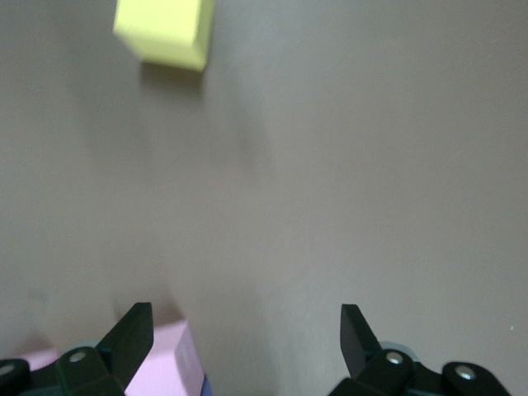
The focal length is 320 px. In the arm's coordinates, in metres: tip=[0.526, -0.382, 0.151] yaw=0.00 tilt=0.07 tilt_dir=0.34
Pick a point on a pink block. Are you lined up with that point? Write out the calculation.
Pink block: at (171, 371)
Where the gripper would land: (246, 253)
Gap right in the picture ≈ -0.065 m
Gap up in the picture ≈ -0.084 m
Picture right, in the arm's axes = (cos(yaw), sin(yaw)) = (cos(0.00), sin(0.00)) = (1.000, 0.000)
Picture up, in the arm's axes = (-sin(yaw), cos(yaw)) = (0.000, 1.000)
Move = gap right · picture right + gap up · picture up = -0.065 · (1.000, 0.000) + (-0.084) · (0.000, 1.000) = (-0.065, -0.084) m
Goal = tip + move = (0.526, -0.382) + (-0.065, -0.084) = (0.461, -0.466) m
Distance to move = √((-0.065)² + (-0.084)²) = 0.106 m
Lined up (within 0.02 m)? 0.106 ≥ 0.02, so no
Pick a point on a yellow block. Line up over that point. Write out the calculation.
Yellow block: at (167, 32)
Where the gripper would land: (246, 253)
Gap right in the picture ≈ -0.055 m
Gap up in the picture ≈ 0.187 m
Picture right, in the arm's axes = (cos(yaw), sin(yaw)) = (cos(0.00), sin(0.00)) = (1.000, 0.000)
Picture up, in the arm's axes = (-sin(yaw), cos(yaw)) = (0.000, 1.000)
Move = gap right · picture right + gap up · picture up = -0.055 · (1.000, 0.000) + 0.187 · (0.000, 1.000) = (-0.055, 0.187) m
Goal = tip + move = (0.526, -0.382) + (-0.055, 0.187) = (0.471, -0.195) m
Distance to move = √((-0.055)² + 0.187²) = 0.195 m
Already lined up (within 0.02 m)? 0.195 ≥ 0.02, so no
